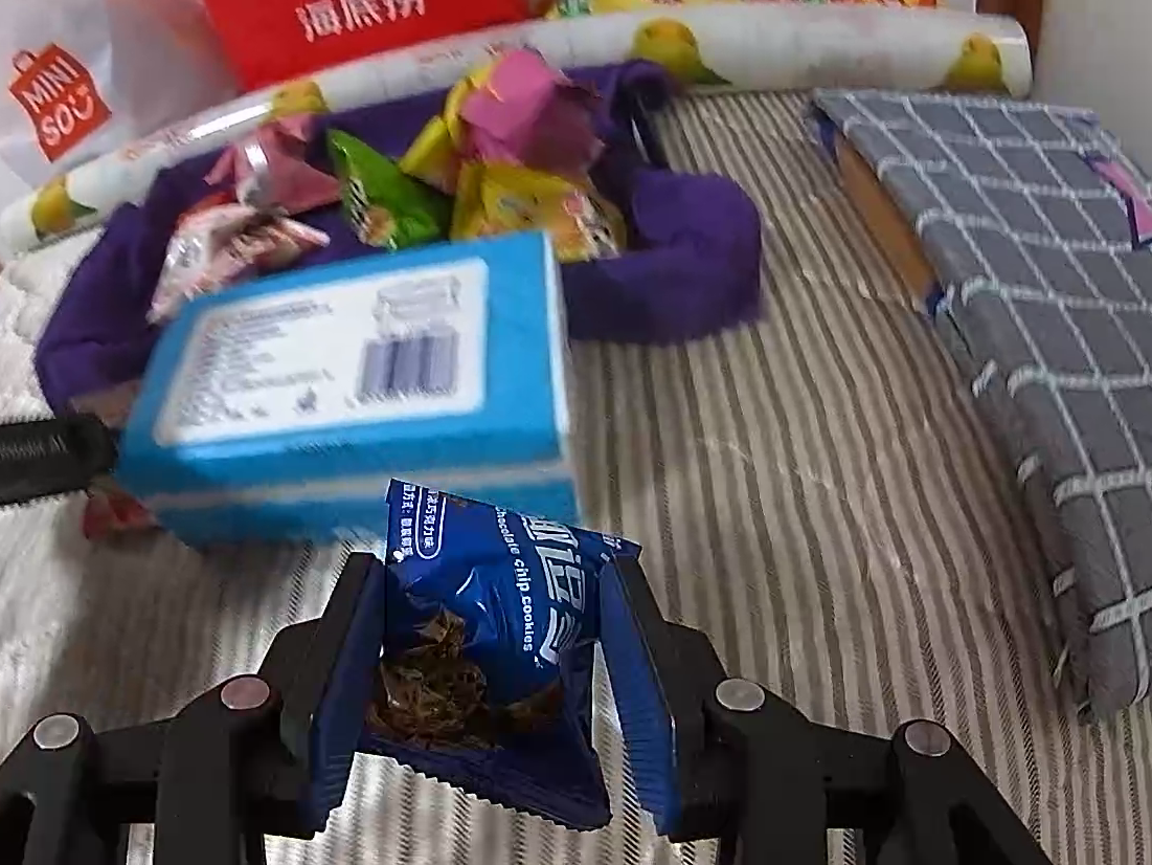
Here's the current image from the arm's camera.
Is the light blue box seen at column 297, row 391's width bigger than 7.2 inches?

No.

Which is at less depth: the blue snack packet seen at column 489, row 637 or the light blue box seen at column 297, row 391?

The blue snack packet.

